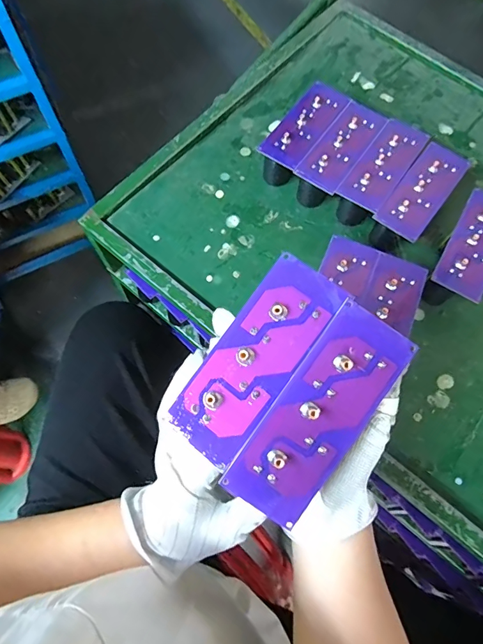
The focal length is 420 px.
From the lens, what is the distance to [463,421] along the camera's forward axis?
1.459 feet

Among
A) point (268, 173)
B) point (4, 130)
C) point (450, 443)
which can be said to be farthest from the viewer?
point (4, 130)

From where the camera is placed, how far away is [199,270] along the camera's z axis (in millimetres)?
503

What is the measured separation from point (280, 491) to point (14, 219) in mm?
1037

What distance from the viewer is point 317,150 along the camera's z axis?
0.505 m

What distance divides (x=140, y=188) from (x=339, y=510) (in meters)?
0.435

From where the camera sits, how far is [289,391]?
0.844 ft

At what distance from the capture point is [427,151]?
508 millimetres

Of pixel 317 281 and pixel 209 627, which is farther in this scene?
pixel 209 627

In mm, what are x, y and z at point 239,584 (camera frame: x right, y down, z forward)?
(-2, 264, 421)

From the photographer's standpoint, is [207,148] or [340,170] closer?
[340,170]

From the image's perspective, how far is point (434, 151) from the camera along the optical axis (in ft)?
1.666

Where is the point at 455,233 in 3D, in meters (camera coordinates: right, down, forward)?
(0.239, -0.098, 0.466)

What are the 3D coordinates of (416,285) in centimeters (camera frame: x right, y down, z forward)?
(18.6, -3.9, 44.4)

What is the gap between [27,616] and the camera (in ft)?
0.732

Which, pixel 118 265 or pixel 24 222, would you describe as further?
pixel 24 222

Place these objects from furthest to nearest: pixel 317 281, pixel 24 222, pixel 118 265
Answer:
1. pixel 24 222
2. pixel 118 265
3. pixel 317 281

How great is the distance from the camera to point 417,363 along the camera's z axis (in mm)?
468

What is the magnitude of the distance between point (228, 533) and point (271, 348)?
130 millimetres

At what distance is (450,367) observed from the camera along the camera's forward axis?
465 mm

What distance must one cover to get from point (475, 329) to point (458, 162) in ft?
0.661

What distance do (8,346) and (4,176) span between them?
1.848 feet

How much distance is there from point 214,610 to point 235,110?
58.0 centimetres
